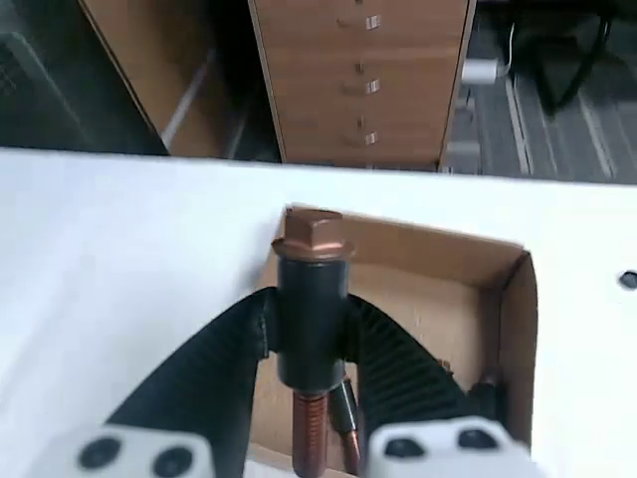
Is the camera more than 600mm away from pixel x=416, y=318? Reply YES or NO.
NO
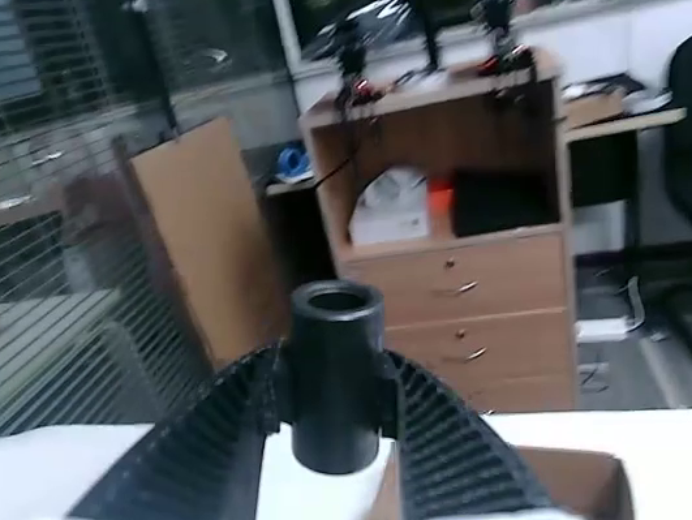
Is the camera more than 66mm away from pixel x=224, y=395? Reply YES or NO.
YES
